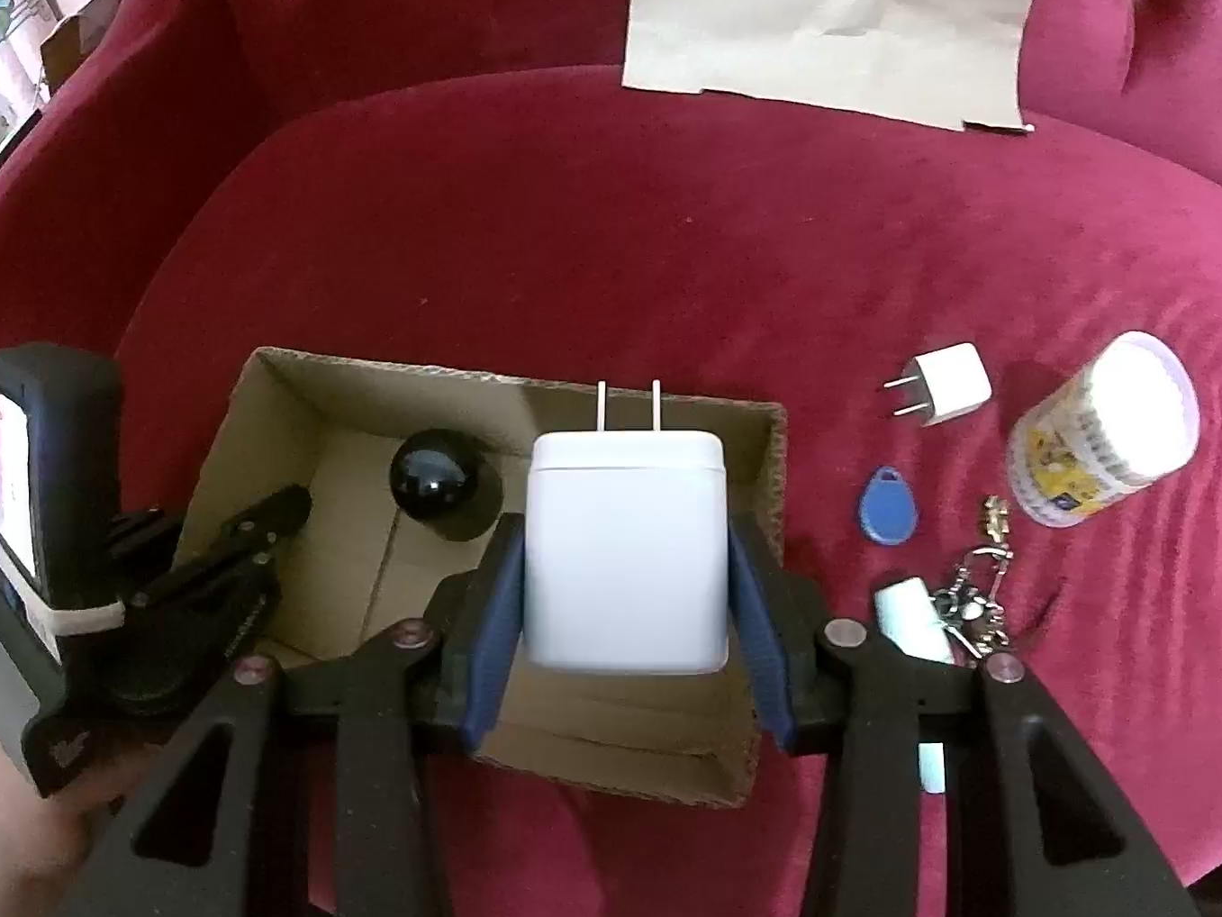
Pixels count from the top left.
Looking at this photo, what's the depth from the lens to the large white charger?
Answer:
10.5 cm
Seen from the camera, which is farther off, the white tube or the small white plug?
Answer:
the small white plug
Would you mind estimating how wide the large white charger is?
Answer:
4.1 cm
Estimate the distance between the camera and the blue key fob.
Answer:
20.7 cm
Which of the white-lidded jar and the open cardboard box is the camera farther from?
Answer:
the open cardboard box
